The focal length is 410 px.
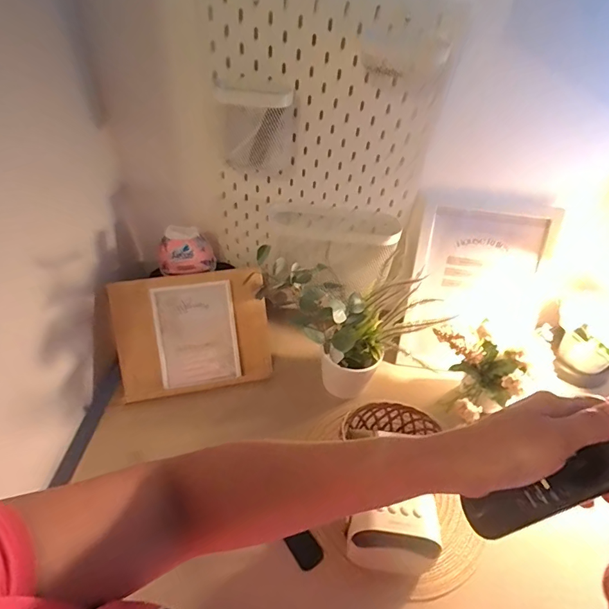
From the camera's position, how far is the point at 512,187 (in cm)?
68.2

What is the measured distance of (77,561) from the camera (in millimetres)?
235

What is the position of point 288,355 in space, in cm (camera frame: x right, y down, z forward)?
(-3.0, 9.6, 78.3)

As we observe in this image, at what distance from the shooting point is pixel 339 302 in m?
0.623

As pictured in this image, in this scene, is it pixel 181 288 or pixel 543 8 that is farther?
pixel 181 288

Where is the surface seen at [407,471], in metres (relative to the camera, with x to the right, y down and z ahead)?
(0.069, 0.113, 0.281)

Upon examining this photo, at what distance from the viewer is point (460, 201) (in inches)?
27.59

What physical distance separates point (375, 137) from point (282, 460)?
50.7 cm

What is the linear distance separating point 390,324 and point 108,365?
1.539 feet

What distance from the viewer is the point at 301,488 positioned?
307mm

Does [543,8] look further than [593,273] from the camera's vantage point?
No

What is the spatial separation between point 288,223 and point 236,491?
20.66 inches

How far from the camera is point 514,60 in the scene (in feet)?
1.839

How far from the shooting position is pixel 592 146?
0.636 meters

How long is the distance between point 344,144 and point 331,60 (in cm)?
12.3

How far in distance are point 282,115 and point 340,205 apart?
191mm

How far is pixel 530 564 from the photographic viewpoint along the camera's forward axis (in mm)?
537

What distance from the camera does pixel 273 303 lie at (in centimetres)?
77.9

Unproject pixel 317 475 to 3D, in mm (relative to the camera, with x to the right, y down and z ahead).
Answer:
(10, 125, 305)

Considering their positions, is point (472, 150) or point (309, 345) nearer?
point (472, 150)

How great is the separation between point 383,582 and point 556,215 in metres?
0.618

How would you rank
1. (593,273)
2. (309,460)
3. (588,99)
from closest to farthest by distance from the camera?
1. (309,460)
2. (588,99)
3. (593,273)

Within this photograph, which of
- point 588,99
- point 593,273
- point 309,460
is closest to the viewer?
point 309,460
